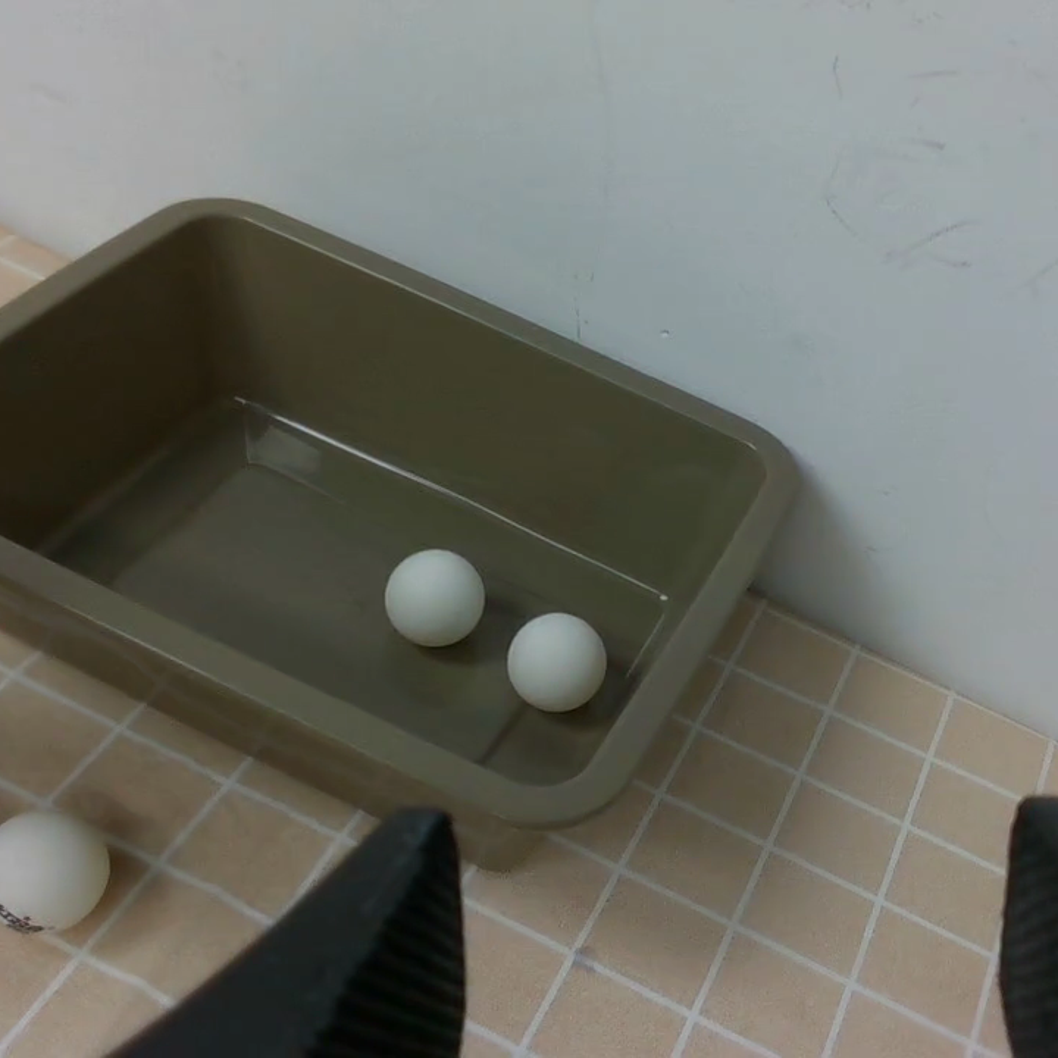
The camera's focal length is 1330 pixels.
Judging by the image, how wide do you think the ball at column 556, row 651 is? Roughly is fine.
about 40 mm
